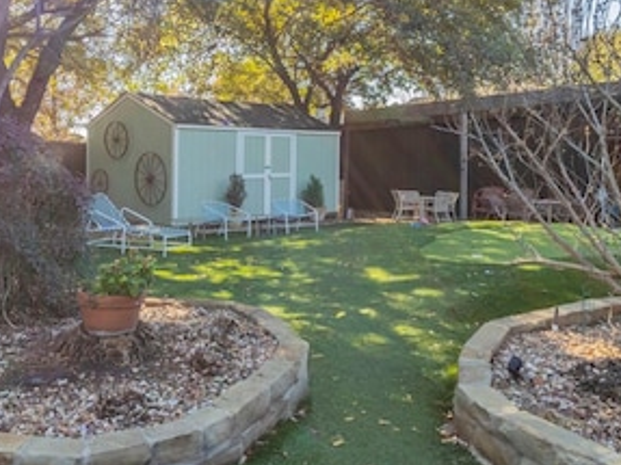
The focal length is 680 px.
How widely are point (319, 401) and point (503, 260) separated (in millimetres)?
4560

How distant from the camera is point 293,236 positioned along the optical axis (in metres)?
10.5

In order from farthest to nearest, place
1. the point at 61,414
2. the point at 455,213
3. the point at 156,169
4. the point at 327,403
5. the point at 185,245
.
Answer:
the point at 455,213 → the point at 156,169 → the point at 185,245 → the point at 327,403 → the point at 61,414

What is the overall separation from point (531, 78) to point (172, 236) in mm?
6043

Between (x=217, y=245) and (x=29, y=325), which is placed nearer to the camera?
(x=29, y=325)

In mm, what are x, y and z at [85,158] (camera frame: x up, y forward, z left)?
(1556, 13730, 4742)

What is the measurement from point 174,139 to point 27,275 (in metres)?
7.04

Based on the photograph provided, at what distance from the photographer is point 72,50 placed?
12448 millimetres

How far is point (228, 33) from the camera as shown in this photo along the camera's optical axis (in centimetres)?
1372

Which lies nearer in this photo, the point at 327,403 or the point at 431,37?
the point at 327,403

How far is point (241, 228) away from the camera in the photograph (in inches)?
462

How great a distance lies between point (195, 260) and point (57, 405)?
5.11 metres

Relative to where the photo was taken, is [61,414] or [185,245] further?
[185,245]

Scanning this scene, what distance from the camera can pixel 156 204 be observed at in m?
11.4

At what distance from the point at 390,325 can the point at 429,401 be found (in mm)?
1413

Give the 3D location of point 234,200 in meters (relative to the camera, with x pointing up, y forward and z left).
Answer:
(0.60, 11.85, 1.37)

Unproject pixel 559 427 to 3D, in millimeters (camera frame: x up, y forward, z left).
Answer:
(-758, 2896, -973)

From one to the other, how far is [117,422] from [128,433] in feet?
0.87

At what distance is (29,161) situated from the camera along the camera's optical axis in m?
4.17

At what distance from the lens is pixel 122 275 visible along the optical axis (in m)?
3.54

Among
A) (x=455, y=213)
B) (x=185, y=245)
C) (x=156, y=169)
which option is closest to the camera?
(x=185, y=245)

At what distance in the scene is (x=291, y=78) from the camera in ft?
50.2

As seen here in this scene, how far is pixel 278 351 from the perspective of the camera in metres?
3.86
